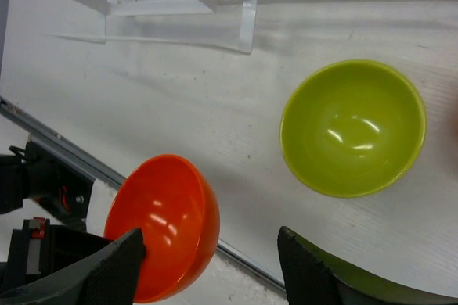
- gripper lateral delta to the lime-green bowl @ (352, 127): right 12.9 cm
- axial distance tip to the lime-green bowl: 14.0 cm
